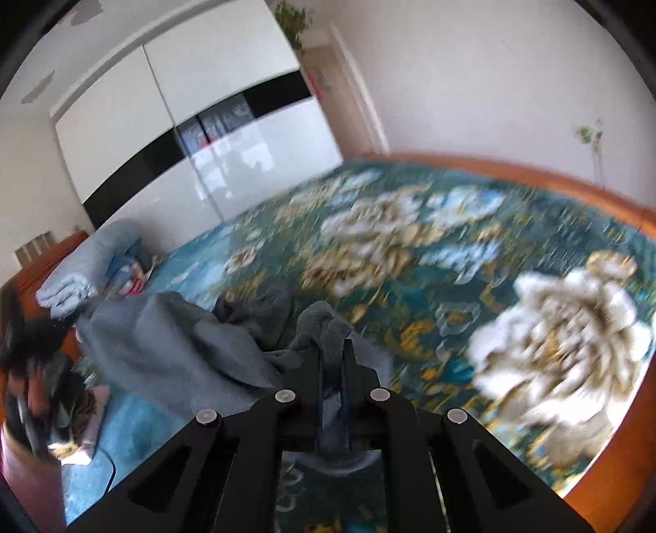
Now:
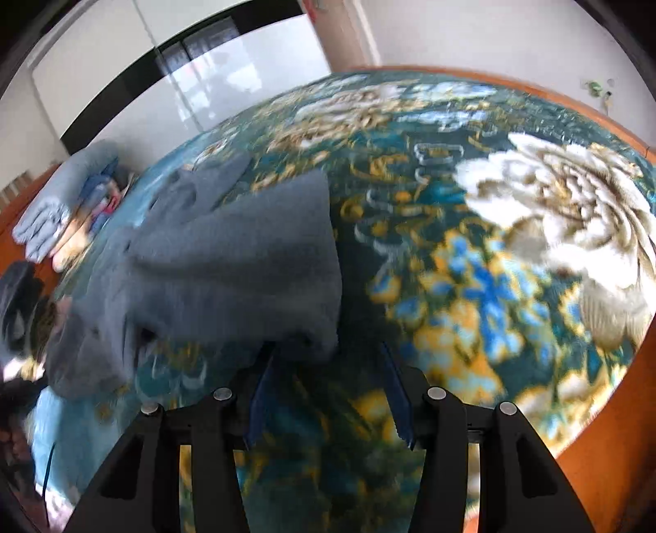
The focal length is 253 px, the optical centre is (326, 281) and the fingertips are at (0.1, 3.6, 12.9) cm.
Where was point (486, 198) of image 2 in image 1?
[490, 372]
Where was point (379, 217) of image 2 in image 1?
[412, 396]
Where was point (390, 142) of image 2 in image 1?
[416, 301]
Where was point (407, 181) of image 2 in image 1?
[431, 357]
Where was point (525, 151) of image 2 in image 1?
[527, 300]
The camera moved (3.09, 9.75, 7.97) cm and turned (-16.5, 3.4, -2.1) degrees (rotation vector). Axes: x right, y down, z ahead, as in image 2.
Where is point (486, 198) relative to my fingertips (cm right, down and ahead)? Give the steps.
Same point in image 1: (490, 372)
Lens distortion: too large to triangulate
Depth by eye ≈ 15.5 cm
Right of the camera ≈ 12.1 cm
Down from the camera ≈ -6.3 cm
Offset = (right, down, depth) - fingertips = (12.1, -6.3, 15.5) - (0.1, 3.6, 12.9) = (12.0, -9.9, 2.6) cm
Between the fingers? no
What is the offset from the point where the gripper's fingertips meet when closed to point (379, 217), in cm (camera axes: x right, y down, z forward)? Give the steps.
Same point in image 1: (412, 396)
Lens distortion: too large to triangulate
Depth by eye ≈ 18.0 cm
Right of the camera ≈ 3.9 cm
Down from the camera ≈ -4.7 cm
Offset = (right, down, depth) - fingertips = (3.9, -4.7, 18.0) - (0.1, 3.6, 12.9) = (3.8, -8.3, 5.1) cm
Between the fingers? no
